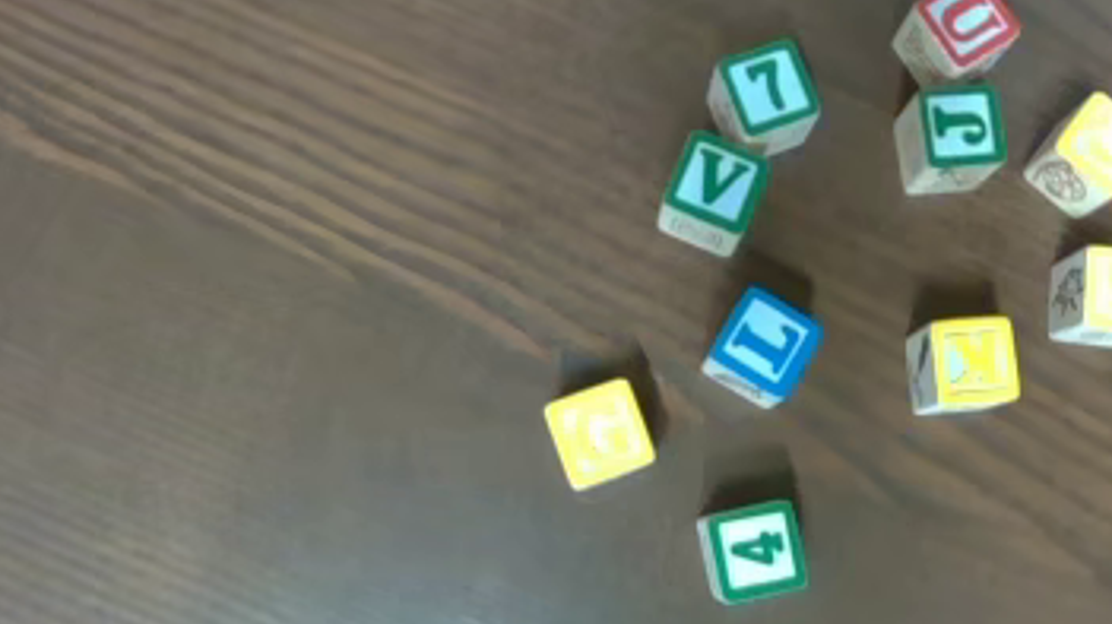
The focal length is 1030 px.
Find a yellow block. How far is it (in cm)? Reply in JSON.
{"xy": [1107, 144], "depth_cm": 37.8}
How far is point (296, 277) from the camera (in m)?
0.37
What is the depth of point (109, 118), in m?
0.37
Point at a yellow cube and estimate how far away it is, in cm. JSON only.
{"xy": [594, 416], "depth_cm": 34.7}
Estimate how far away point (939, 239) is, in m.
0.40
